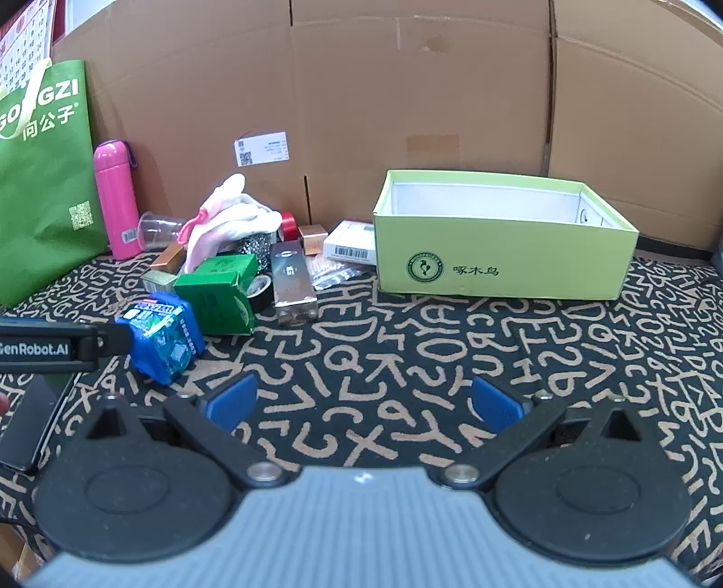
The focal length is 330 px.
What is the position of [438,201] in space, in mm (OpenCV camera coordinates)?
(102, -121, 429)

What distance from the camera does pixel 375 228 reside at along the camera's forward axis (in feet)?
1.01

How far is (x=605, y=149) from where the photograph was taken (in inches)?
13.87

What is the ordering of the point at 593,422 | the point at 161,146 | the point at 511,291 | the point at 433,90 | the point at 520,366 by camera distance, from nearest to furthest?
1. the point at 593,422
2. the point at 520,366
3. the point at 511,291
4. the point at 433,90
5. the point at 161,146

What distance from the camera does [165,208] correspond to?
48.5 centimetres

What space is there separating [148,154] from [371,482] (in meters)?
0.58

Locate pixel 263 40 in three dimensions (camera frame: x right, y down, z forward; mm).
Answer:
(-128, -332, 337)

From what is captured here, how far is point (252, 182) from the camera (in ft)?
1.49

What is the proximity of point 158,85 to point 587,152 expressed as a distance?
63.7cm

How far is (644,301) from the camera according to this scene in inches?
11.89

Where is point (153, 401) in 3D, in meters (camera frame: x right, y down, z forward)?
(-0.167, 0.087, 0.225)

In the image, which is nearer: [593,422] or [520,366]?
[593,422]

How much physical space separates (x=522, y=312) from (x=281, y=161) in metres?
0.36

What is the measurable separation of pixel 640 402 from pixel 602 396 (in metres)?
0.04

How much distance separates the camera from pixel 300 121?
0.40 metres

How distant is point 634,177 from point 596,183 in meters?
0.08

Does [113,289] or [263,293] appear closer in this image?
[263,293]

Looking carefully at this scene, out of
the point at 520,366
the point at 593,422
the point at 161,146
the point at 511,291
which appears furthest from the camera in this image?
the point at 161,146

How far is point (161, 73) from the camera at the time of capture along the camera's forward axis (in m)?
0.36

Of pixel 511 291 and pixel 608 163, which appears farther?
pixel 608 163

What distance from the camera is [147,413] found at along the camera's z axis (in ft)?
0.23

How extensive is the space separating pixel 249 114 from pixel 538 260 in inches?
15.83

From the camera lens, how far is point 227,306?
285 millimetres
